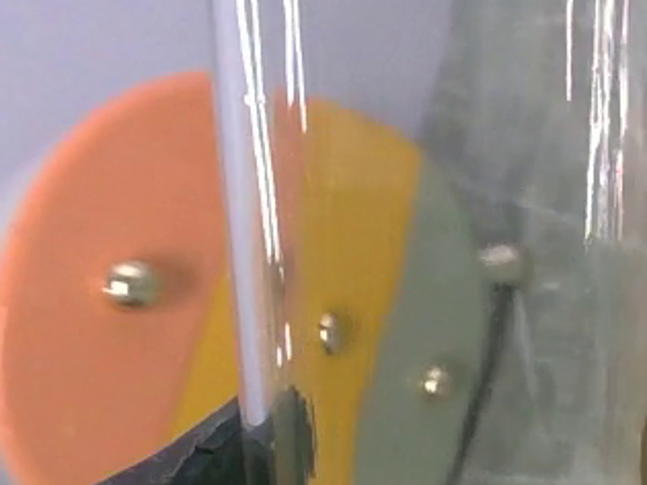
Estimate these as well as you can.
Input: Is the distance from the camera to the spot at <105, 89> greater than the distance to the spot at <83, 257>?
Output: yes
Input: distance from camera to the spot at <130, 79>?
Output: Approximately 23.4 inches.
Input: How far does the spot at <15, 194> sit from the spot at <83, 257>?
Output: roughly 1.7 inches
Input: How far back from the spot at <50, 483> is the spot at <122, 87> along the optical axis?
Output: Around 8.5 inches deeper.
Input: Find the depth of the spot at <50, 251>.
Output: 14.9 inches.
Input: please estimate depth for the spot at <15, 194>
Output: Close to 15.7 inches.
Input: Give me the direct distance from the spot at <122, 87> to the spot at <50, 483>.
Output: Around 11.3 inches.
